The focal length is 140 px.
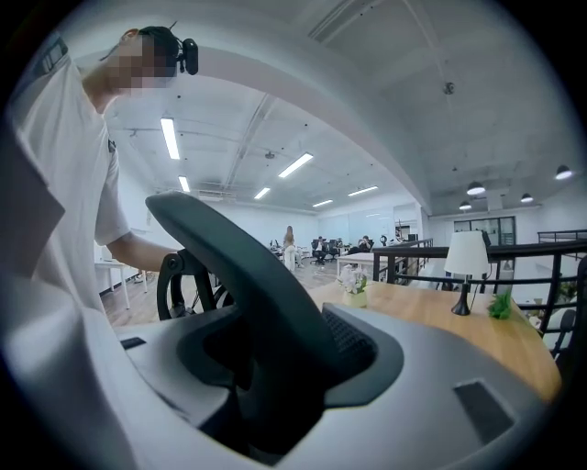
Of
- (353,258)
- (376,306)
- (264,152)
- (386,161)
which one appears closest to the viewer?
(376,306)

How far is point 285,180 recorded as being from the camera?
523.1 cm

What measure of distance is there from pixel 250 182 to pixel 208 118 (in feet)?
11.01

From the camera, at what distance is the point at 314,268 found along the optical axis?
500.1 cm

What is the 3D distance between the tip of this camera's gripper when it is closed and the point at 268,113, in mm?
2898

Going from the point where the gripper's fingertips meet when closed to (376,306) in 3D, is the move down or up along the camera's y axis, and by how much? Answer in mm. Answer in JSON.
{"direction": "down", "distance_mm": 324}

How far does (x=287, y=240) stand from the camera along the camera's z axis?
4.34 meters

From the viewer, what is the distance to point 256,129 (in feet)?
7.80

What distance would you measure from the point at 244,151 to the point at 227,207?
2907 mm

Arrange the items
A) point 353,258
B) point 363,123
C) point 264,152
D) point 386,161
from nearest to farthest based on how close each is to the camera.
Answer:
point 363,123
point 386,161
point 353,258
point 264,152

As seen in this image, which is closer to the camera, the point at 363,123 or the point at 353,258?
the point at 363,123

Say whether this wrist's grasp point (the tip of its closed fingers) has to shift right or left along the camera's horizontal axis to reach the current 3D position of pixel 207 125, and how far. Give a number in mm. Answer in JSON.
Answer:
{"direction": "left", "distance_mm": 1658}

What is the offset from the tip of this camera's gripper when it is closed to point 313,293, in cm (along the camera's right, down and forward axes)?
(14.0, 33.5, 73.6)

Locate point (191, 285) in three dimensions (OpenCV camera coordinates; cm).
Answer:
(-242.7, 126.6, 275.2)

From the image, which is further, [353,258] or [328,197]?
[328,197]

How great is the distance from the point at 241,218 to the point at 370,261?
510.2 cm

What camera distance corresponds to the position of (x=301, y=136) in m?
2.90

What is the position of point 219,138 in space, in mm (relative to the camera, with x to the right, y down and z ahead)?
(-1501, -1956, 2316)

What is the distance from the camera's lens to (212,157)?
3150 mm

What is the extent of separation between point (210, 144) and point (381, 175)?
569.6 cm

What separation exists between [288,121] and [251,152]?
1.43 meters

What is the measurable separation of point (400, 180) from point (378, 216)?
3.03 meters

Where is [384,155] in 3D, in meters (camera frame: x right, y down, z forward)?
(1.157, -0.974, 1.410)

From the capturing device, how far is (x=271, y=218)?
20.361 feet

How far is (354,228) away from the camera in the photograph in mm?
5321

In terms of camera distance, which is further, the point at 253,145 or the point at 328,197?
the point at 328,197

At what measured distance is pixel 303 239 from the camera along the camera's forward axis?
6661 mm
